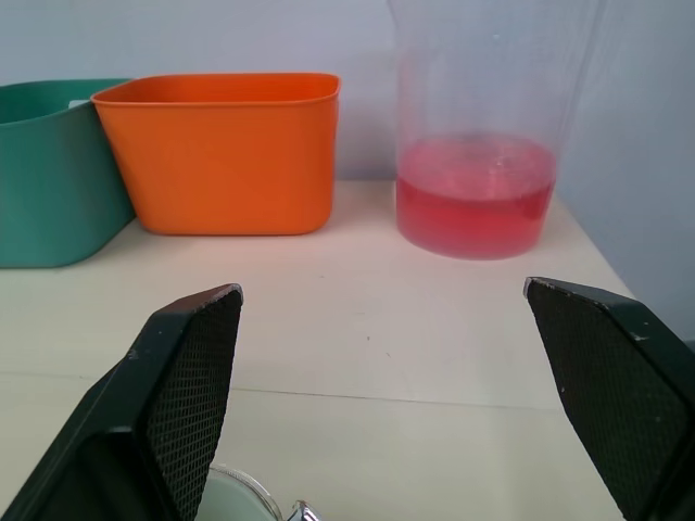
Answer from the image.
So how far is point 477,410 from point 616,417? (in cm) Leave out the unit.
=> 21.1
Point 217,354 is how far from point 333,398? (in cm) Leave out the unit.
=> 21.0
Camera-to-point 477,410 range? (in cm) Leave out the unit.
=> 26.6
In terms of depth, which comes first from the camera: point 217,354 or point 406,125?
=> point 217,354
Let me know the depth of point 333,398. (in cm) Leave out the unit.
=> 27.9
